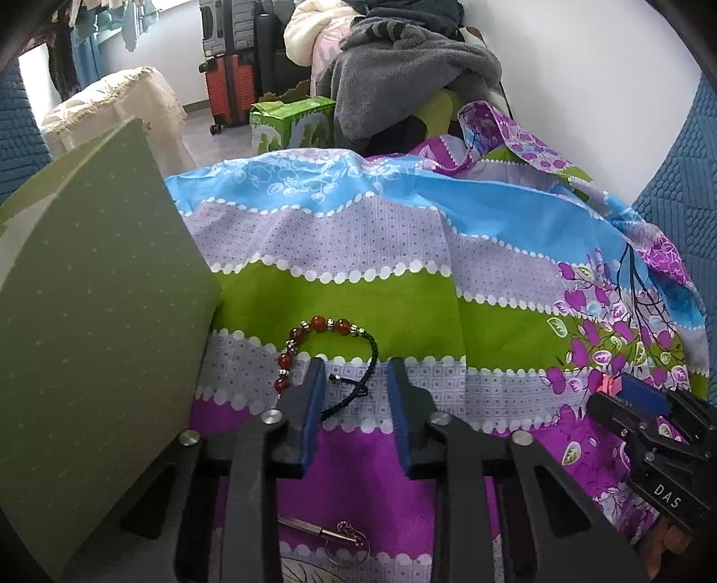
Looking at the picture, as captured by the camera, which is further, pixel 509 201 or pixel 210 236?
pixel 509 201

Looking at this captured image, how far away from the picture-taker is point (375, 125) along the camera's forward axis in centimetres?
44.7

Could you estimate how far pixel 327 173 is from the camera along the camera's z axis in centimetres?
21.1

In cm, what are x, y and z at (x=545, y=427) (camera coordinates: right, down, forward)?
(11.0, 7.6, 11.7)

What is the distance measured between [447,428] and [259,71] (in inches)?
58.00

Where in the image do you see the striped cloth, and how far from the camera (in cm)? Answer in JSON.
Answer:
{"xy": [403, 305], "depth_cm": 13.6}

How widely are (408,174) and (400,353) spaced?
0.15m

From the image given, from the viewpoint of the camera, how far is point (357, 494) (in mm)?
96

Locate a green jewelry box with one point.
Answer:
(95, 322)

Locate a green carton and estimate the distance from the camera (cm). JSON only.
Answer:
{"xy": [291, 125], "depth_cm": 48.4}

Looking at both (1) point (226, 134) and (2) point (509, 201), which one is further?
(1) point (226, 134)

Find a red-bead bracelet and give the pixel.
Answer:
(313, 345)

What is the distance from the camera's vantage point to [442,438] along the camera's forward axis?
0.07m

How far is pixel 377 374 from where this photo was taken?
0.12 m

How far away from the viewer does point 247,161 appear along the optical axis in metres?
0.21

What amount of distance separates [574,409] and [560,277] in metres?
0.11

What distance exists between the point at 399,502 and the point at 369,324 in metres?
0.09

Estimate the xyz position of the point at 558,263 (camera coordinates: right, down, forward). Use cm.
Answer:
(18.0, -2.9, 19.6)

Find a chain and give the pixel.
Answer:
[344,528]

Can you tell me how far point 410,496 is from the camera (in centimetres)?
9.4

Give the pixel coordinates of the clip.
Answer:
(606,384)

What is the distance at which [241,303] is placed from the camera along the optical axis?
0.449ft

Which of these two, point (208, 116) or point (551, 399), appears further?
point (208, 116)
